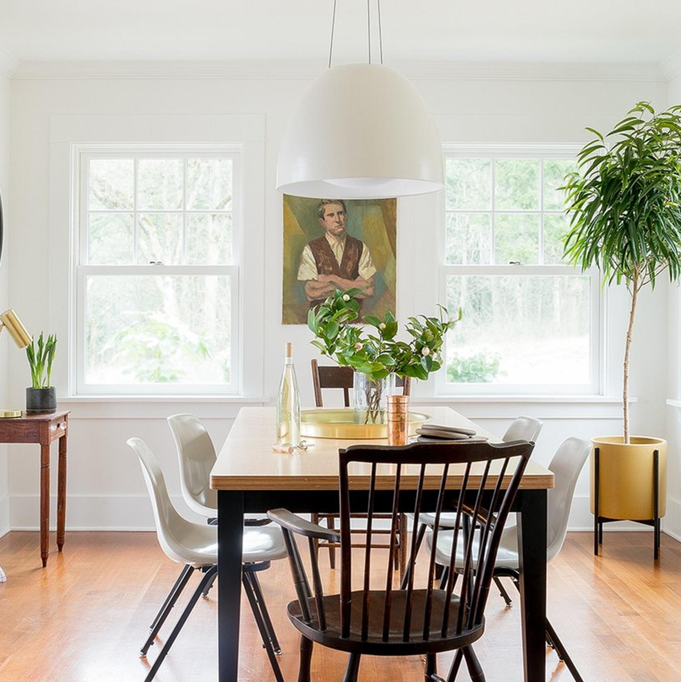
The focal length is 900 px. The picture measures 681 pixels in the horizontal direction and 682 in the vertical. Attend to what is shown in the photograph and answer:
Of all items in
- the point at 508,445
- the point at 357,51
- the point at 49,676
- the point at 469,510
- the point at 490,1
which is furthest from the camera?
the point at 357,51

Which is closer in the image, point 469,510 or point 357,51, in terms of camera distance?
point 469,510

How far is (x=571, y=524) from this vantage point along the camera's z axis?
17.5 feet

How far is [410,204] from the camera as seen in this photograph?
17.2 ft

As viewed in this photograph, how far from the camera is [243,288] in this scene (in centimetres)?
524

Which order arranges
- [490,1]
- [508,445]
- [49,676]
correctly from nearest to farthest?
1. [508,445]
2. [49,676]
3. [490,1]

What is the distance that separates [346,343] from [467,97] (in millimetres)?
2624

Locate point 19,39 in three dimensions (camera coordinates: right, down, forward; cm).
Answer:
(-170, -160, 471)

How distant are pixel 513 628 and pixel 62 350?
9.84ft

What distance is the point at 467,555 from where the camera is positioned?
2.21m

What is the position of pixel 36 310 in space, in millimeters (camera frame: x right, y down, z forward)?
(-1769, -178, 5218)

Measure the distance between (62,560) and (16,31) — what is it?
2715mm

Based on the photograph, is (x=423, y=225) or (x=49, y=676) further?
(x=423, y=225)

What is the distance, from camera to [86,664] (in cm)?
323

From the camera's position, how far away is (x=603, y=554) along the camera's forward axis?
4789 mm

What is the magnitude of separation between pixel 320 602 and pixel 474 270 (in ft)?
11.3

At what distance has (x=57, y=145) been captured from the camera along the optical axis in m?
5.18

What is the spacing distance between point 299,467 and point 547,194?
333 cm

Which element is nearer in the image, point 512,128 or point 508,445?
point 508,445

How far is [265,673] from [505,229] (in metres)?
3.13

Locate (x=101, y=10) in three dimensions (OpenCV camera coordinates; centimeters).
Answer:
(-114, -158, 424)

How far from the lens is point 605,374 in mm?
5340

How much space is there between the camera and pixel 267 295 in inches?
206
